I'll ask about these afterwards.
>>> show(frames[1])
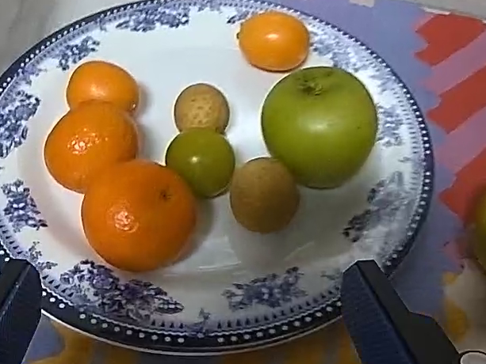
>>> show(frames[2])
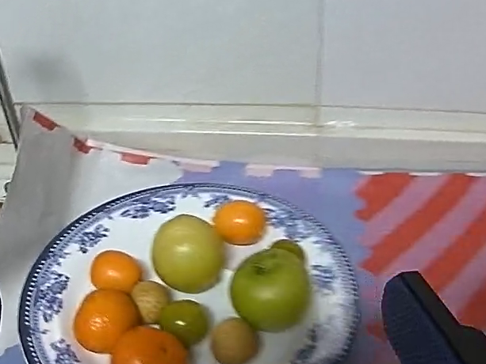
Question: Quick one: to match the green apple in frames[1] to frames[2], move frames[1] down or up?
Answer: Down

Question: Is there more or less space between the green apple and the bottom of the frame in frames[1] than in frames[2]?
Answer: More

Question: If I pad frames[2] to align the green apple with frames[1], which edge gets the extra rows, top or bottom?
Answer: Bottom

